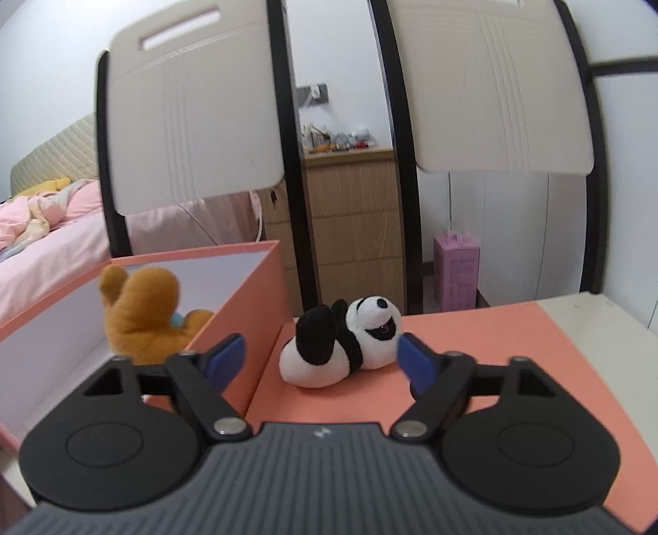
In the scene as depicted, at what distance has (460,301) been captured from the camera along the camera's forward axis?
1027 millimetres

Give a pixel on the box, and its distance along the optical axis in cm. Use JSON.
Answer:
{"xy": [254, 296], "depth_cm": 26.9}

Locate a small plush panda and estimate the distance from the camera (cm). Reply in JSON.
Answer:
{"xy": [329, 353], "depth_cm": 21.1}

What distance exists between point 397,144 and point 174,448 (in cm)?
35.4

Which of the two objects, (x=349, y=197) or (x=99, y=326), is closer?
(x=99, y=326)

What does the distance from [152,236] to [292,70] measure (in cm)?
40.8

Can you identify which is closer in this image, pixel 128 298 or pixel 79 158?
pixel 128 298

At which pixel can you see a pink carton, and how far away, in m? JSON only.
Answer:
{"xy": [455, 267], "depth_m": 0.980}

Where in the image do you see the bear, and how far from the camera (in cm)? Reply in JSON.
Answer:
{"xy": [139, 313], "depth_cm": 18.3}

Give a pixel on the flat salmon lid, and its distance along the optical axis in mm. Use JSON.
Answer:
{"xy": [473, 342], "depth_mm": 260}

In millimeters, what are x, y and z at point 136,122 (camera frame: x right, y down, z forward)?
(-277, -217, 368)

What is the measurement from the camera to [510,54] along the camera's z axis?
276 mm

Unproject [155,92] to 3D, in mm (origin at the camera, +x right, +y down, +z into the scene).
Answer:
(-241, -255, 352)

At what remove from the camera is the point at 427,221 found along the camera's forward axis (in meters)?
1.248

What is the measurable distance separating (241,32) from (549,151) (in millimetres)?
443

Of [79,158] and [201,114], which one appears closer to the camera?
[201,114]

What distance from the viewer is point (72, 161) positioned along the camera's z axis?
1.125 metres

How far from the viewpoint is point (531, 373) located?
0.237 feet

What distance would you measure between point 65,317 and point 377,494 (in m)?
0.454

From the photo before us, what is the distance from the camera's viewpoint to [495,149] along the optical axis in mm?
318

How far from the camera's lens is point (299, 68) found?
107.0 cm

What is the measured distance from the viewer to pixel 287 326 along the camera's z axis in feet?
1.110
